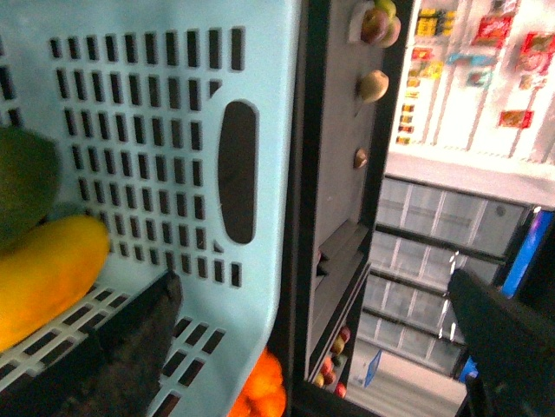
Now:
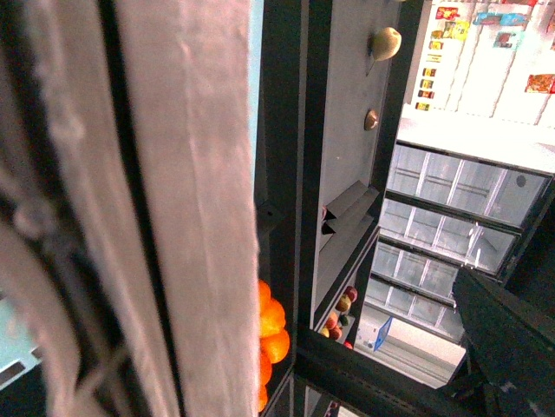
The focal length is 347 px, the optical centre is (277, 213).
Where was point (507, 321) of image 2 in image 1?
on the gripper
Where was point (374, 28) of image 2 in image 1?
[361, 71]
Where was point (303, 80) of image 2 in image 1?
[300, 127]
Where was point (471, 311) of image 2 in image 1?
on the gripper
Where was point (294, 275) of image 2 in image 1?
[290, 326]
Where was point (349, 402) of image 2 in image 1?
out of view
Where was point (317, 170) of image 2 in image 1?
[313, 216]
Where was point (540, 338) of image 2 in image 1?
on the gripper
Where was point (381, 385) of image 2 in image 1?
out of view
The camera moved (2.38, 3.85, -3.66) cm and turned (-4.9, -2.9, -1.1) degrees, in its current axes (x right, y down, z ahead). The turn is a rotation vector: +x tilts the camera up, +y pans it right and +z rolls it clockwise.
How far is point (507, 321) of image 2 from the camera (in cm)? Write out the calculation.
In image 1: it moves with the camera, so can't triangulate
Depth ≈ 7.8 cm
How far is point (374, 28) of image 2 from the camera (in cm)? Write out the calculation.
In image 1: (361, 71)
Lens distortion: small
Corrected for the turn = (361, 71) rotated by (4.9, 2.9, 1.1) degrees = (387, 35)
Disparity in x = 387 − 374 = 13 px
Pixels from centre = 387 − 277 = 110 px
Depth = (focal length × move right − pixels from centre × move ahead) ÷ disparity = (347 × 2.38 − 110 × (-3.66)) ÷ 13 = (825.86 − (-402.6)) ÷ 13 = 1228.46 ÷ 13 = 94.5 cm
